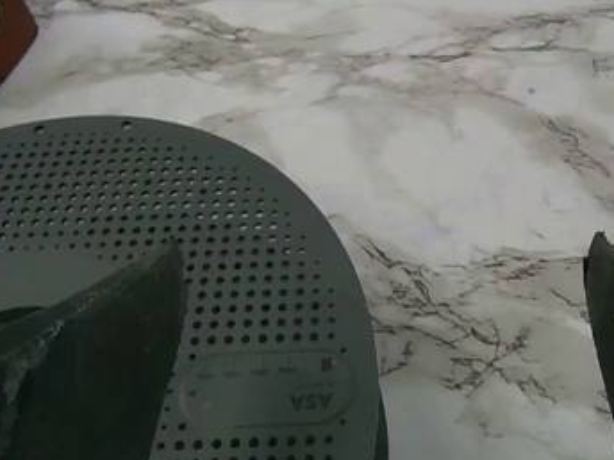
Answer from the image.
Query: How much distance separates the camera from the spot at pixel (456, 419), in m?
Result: about 0.243 meters
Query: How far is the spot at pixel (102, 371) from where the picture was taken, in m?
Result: about 0.117 meters
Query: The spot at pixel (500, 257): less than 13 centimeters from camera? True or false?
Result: false
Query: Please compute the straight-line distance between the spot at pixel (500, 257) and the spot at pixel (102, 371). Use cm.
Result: about 19.0 centimeters
